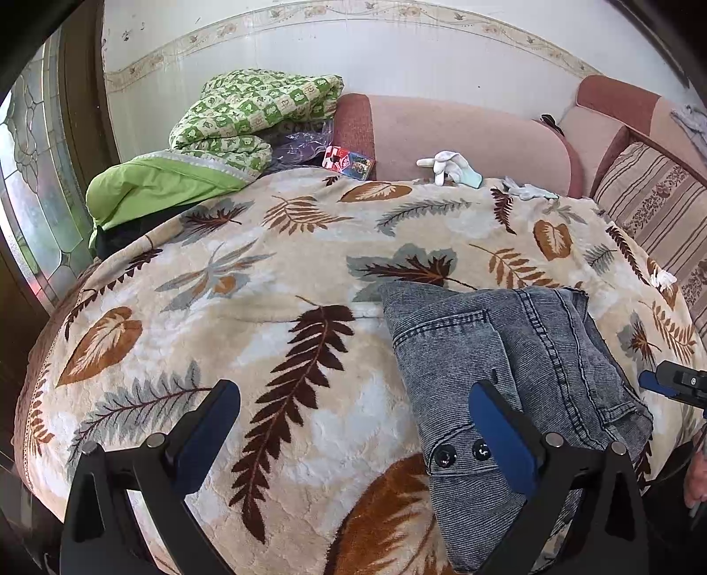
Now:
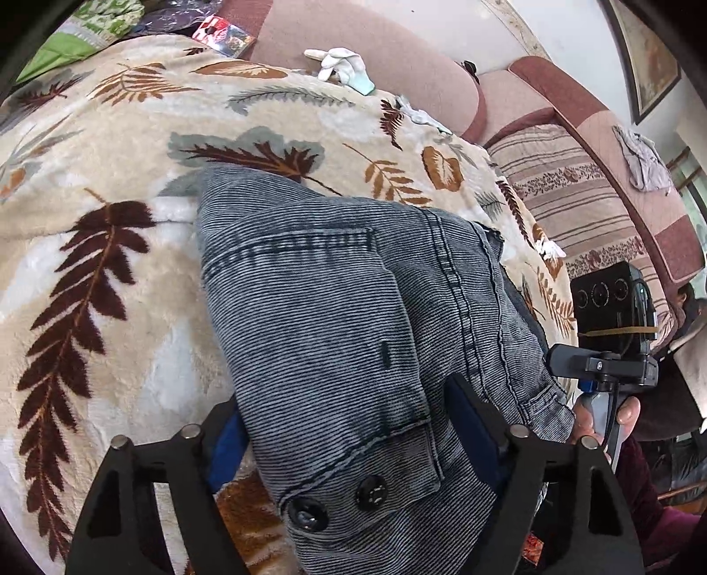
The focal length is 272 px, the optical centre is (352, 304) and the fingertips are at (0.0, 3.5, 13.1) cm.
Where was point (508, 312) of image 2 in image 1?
[587, 347]
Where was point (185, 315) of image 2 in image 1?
[381, 367]
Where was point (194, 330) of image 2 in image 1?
[386, 375]
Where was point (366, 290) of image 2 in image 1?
[482, 343]
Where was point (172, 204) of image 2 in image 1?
[364, 306]
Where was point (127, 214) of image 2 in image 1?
[335, 313]
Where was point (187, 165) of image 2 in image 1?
[365, 280]
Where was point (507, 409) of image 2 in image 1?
[587, 412]
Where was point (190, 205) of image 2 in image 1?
[376, 307]
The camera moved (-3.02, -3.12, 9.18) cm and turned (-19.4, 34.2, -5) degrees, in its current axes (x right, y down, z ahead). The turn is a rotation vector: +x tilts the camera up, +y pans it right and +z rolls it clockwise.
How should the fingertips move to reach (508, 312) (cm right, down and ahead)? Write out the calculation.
In image 1: (587, 347)
Lens distortion: too large to triangulate
Depth ~ 15.5 cm
Right of the camera ~ 10.1 cm
Down from the camera ~ 0.5 cm
Offset = (right, down, depth) - fingertips = (10.1, 0.5, 15.5) - (0.0, 3.5, 13.1) = (10.1, -3.0, 2.4) cm
Is that point where the fingertips would close? no
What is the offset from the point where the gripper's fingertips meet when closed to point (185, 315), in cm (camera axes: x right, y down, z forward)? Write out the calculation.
In image 1: (381, 367)
Lens distortion: noticeable, but triangulation still works here
Corrected for the turn = (381, 367) rotated by (19.4, -34.2, 5) degrees = (204, 267)
Parallax in y = 267 - 315 = -48 px
Pixels from centre = 267 - 304 = -37 px
Depth = (focal length * move down - pixels from centre * move ahead) / parallax = (272 * (-3.12) - (-37) * 9.18) / (-48) = (-848.64 - (-339.66)) / (-48) = -508.98 / (-48) = 10.6 cm
Right of the camera ~ -7.5 cm
Down from the camera ~ 0.5 cm
Offset = (right, down, depth) - fingertips = (-7.5, 0.5, 10.6) - (0.0, 3.5, 13.1) = (-7.5, -3.0, -2.5) cm
Is that point where the fingertips would close? no
